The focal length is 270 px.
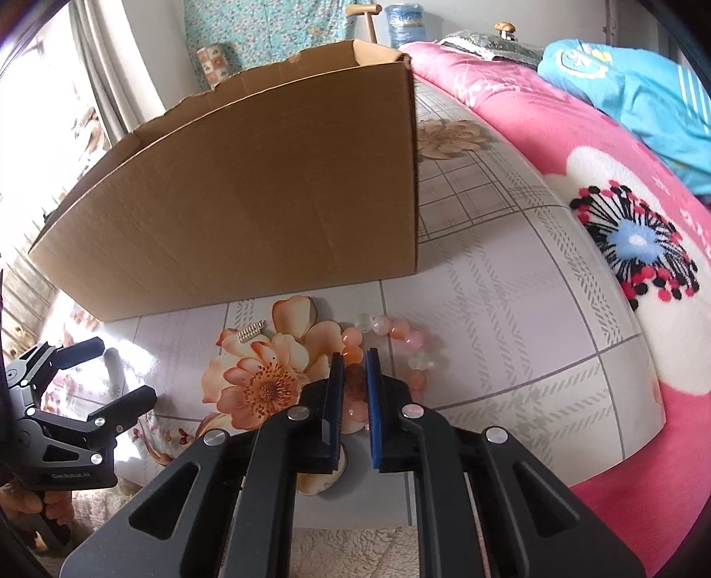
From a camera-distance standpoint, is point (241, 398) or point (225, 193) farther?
point (241, 398)

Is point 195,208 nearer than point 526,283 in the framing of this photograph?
Yes

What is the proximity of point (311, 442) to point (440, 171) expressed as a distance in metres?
0.21

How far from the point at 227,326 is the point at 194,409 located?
58mm

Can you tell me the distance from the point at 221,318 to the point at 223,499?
0.13m

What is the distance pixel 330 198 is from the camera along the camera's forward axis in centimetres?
10.5

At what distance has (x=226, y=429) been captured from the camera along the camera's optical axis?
12.2 cm

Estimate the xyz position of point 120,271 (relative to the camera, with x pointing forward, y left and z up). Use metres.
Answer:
(0.128, 0.150, 0.014)

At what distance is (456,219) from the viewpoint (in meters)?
0.16

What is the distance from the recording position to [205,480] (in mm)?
49

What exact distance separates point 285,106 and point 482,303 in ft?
0.41

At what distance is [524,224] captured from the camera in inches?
5.48

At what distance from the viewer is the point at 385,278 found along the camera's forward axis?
15.5 centimetres

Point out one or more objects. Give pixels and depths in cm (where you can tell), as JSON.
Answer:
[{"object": "turquoise garment", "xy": [630, 84]}, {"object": "pale wall", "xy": [462, 17]}, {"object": "desk", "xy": [510, 311], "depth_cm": 11.9}, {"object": "pink flowered blanket", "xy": [622, 187]}, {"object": "teal floral curtain", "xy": [266, 26]}]

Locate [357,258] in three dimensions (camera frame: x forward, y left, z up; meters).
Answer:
(0.139, -0.002, 0.018)

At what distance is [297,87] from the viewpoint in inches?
2.55

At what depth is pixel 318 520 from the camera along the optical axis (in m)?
0.09

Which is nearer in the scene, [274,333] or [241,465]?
[241,465]
